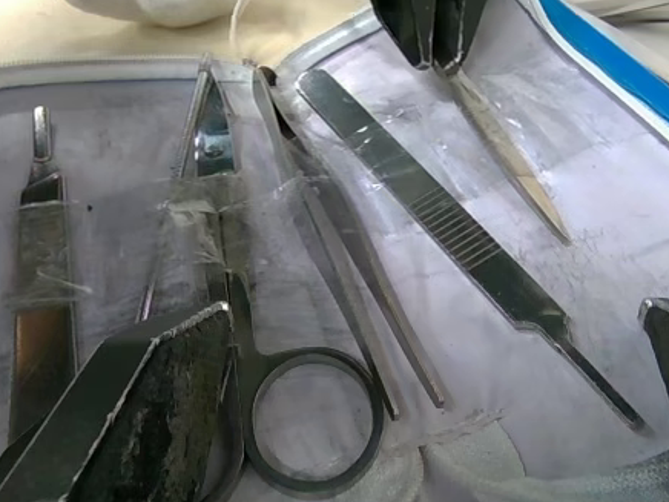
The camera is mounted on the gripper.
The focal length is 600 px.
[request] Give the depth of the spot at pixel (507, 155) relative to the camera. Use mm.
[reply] 143 millimetres or so.
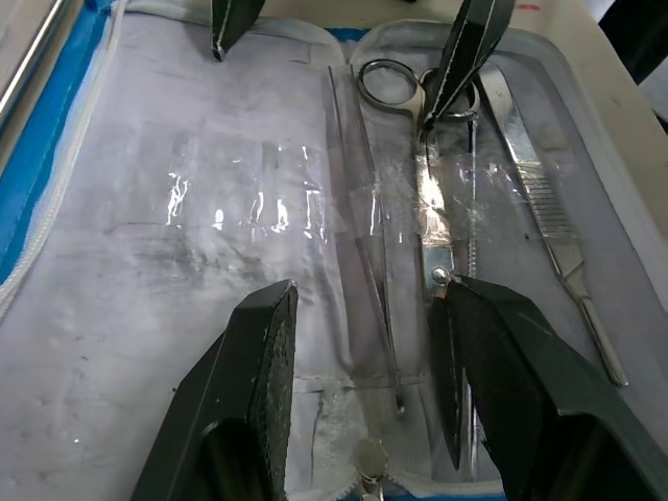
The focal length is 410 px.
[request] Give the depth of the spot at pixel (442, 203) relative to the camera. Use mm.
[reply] 122 millimetres or so.
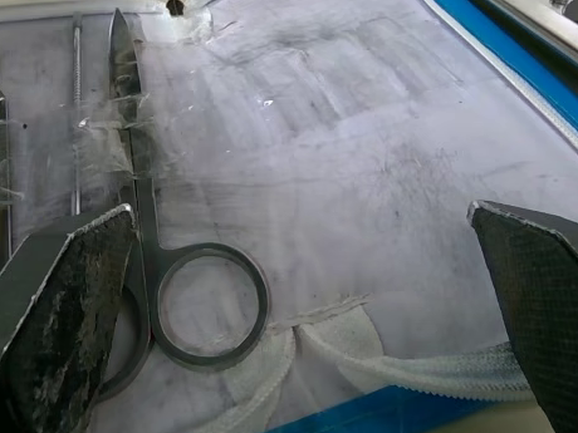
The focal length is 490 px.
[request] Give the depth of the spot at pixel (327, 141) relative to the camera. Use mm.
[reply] 127 millimetres or so.
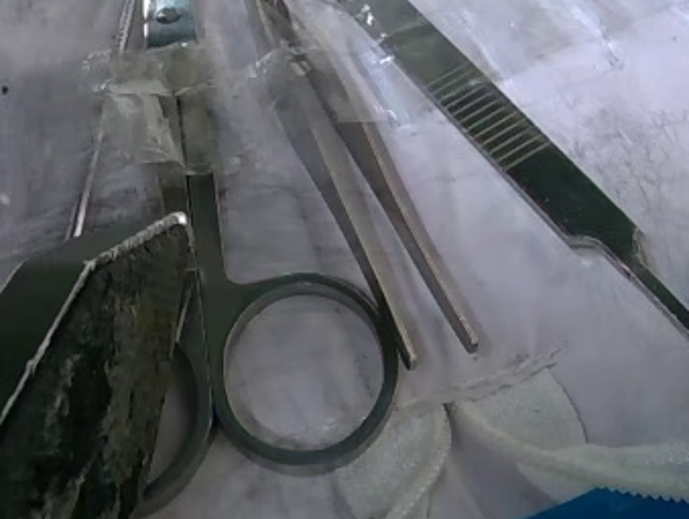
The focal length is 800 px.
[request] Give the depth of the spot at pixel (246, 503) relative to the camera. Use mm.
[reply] 90 millimetres or so.
